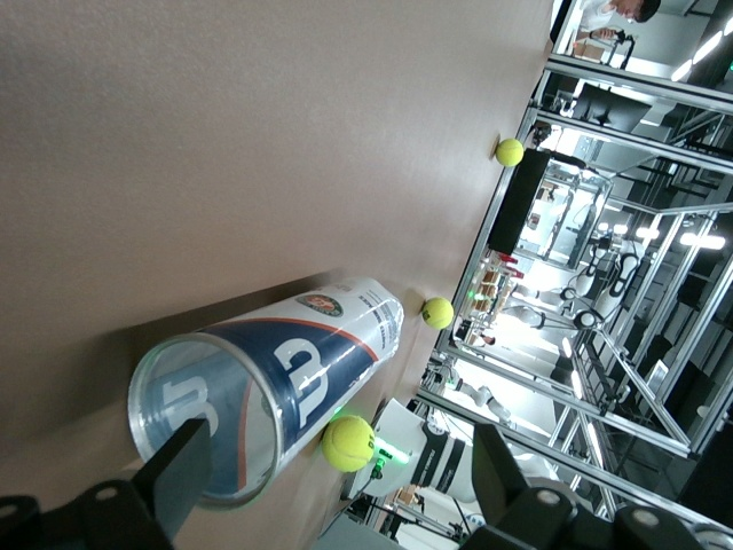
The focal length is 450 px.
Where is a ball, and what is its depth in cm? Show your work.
Location: (347, 444)
Edges: (348, 416), (348, 472)
Span in the image = 472 − 416 = 56 px
Real span ≈ 6.7 cm
Distance from the camera = focal length × real span / span in the image = 450 × 6.7 / 56 = 53.8 cm
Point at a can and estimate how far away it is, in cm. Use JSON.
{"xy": [268, 372], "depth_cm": 18.9}
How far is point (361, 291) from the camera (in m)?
0.302
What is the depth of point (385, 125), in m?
0.350
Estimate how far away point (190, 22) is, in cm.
14.9
